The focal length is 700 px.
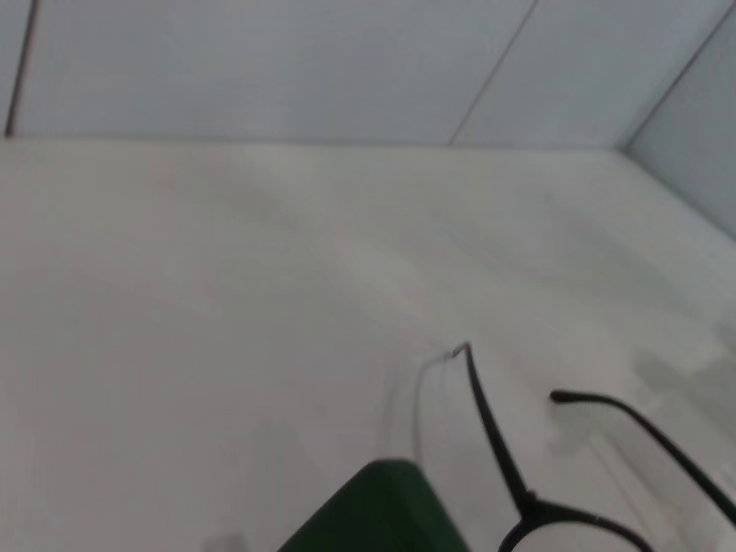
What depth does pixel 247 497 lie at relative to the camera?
277 millimetres

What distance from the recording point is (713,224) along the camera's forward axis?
862 millimetres

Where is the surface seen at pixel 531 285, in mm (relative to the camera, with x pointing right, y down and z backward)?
(128, 5, -524)

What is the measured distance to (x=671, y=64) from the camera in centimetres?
84.0

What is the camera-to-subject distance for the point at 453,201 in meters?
0.574

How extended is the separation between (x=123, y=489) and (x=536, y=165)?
0.583 m

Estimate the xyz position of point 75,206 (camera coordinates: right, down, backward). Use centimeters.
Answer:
(-14.6, -3.7, -36.1)

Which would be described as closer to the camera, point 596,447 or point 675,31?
point 596,447

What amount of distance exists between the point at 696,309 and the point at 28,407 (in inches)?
22.01

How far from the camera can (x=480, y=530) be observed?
1.046 feet

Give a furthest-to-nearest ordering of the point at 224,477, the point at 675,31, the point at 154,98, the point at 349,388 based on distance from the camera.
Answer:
the point at 675,31
the point at 154,98
the point at 349,388
the point at 224,477

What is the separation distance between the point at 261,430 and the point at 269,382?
0.098ft

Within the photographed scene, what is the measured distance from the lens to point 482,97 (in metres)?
0.638

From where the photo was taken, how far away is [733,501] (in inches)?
16.49

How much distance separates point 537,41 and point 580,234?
0.578ft

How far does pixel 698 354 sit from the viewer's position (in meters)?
0.562

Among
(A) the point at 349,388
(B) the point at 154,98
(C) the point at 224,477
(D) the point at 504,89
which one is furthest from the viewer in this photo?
(D) the point at 504,89

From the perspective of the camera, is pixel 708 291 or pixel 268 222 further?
pixel 708 291

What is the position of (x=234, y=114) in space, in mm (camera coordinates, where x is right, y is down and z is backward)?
(-83, -109, -463)

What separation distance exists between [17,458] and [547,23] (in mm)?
547

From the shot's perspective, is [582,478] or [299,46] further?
[299,46]

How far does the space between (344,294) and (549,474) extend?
0.486 ft

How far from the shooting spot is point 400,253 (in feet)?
1.550
